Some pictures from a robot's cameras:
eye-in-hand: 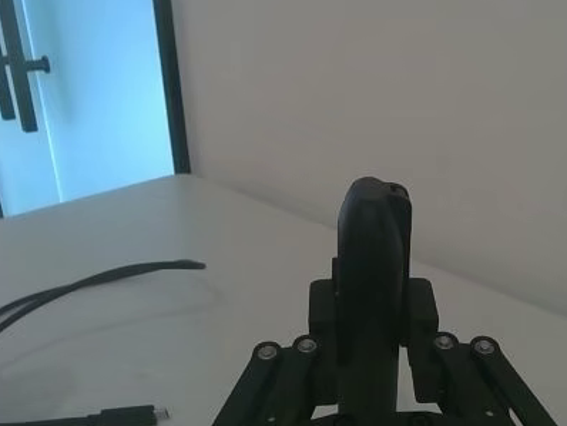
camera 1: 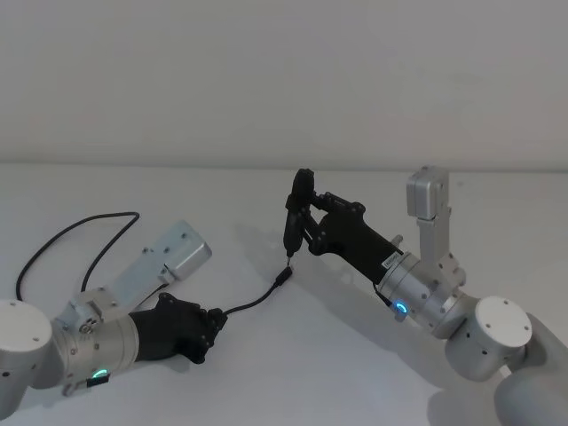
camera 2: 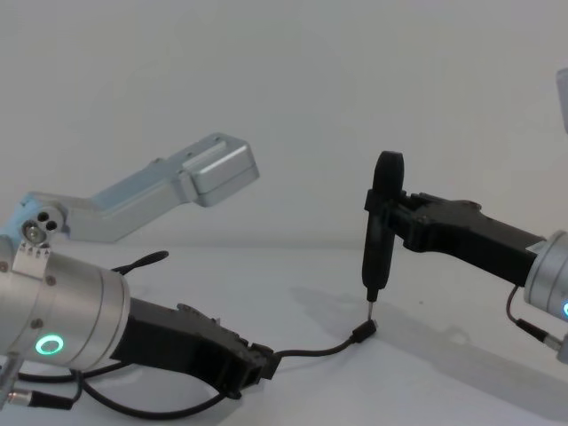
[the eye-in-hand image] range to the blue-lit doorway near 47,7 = 114 cm
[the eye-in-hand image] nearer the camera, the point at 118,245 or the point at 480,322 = The point at 480,322
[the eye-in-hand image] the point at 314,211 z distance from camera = 60 cm
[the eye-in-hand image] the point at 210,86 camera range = 69 cm
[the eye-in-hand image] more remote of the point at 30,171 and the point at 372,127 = The point at 30,171
